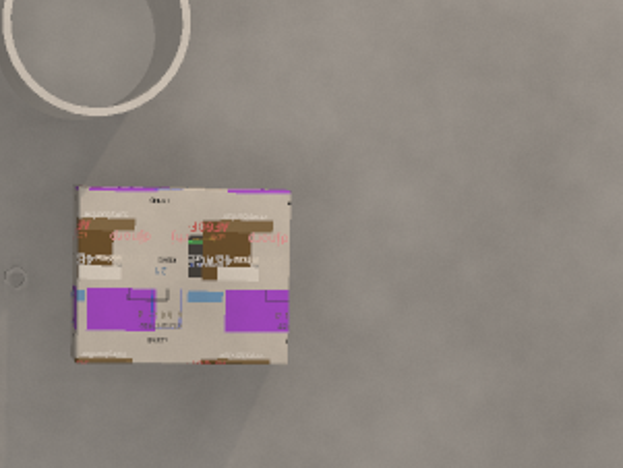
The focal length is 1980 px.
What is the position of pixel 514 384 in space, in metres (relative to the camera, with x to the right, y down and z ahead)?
(0.086, 0.064, 0.867)

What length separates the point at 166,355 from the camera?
0.81m

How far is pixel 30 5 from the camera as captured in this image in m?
0.82

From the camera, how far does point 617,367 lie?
87.5 centimetres

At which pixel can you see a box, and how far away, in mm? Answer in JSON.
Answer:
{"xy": [181, 276], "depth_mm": 808}

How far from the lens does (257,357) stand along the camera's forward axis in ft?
2.67

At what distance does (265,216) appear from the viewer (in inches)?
32.03

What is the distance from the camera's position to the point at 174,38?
2.483ft

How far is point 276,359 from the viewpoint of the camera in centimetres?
81.7

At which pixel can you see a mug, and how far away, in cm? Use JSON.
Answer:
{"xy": [81, 15], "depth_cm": 82.1}

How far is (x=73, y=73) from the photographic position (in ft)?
2.69
